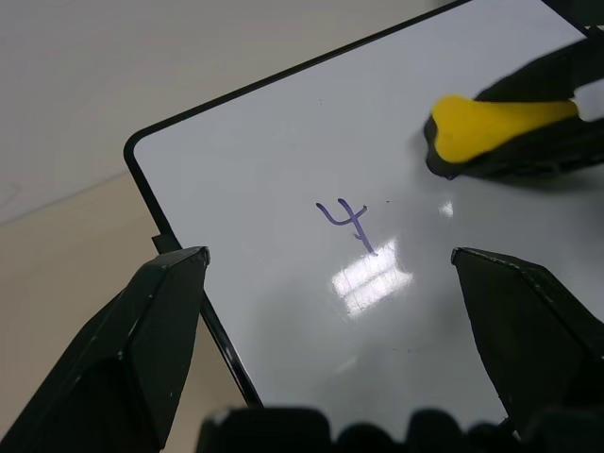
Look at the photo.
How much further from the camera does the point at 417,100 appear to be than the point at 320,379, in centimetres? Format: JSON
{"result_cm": 5.7}
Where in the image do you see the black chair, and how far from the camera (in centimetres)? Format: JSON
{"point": null, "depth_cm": null}
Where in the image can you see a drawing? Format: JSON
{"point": [347, 221]}
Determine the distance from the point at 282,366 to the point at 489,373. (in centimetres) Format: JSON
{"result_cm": 7.7}
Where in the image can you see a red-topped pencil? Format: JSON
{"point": null}
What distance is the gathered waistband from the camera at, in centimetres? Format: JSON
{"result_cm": null}
